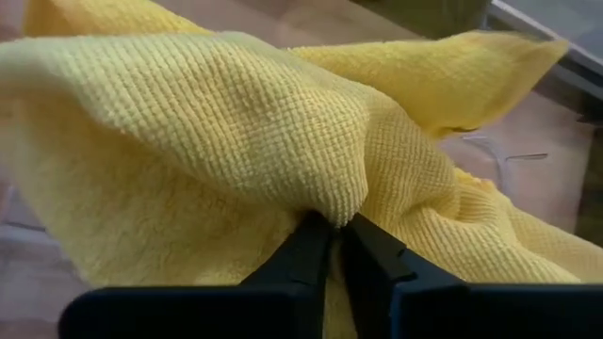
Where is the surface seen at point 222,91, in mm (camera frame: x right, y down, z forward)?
(-24, -23, 89)

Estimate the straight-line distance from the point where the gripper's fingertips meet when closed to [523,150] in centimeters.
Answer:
14.4

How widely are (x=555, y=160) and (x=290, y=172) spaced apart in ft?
0.625

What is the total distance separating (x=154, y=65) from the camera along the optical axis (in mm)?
84

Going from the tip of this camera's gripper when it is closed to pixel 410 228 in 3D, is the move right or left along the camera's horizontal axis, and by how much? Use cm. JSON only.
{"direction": "right", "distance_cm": 2.5}

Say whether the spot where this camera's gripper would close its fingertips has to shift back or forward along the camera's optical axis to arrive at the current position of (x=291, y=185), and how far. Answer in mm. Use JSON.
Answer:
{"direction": "back", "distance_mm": 20}

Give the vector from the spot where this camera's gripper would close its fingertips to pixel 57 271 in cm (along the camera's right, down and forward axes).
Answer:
(-10.3, 1.9, 0.3)

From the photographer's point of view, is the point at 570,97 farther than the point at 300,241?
Yes

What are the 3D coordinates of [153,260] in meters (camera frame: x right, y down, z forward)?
(-0.049, 0.028, 0.096)

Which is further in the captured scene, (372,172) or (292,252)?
(372,172)

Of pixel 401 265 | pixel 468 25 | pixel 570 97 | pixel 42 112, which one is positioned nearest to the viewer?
pixel 401 265

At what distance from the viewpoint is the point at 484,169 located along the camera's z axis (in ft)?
0.568

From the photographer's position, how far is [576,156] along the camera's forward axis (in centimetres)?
19.5

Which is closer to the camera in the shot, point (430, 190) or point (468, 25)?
point (430, 190)

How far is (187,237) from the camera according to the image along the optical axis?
9.7cm

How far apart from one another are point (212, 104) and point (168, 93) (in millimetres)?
12

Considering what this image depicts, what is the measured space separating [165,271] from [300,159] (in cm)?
5.7

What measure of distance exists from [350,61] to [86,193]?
0.096m

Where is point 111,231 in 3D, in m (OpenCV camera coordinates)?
(-0.061, 0.019, 0.094)

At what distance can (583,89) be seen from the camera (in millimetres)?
191

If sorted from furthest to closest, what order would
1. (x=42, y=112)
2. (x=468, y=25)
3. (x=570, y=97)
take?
(x=570, y=97), (x=468, y=25), (x=42, y=112)

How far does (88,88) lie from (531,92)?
0.223 metres

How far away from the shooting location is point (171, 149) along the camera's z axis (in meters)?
0.083

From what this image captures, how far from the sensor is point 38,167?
9.2 centimetres

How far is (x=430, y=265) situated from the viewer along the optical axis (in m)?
0.065

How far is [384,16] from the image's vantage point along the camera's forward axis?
0.154 metres

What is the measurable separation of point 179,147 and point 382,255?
0.196 feet
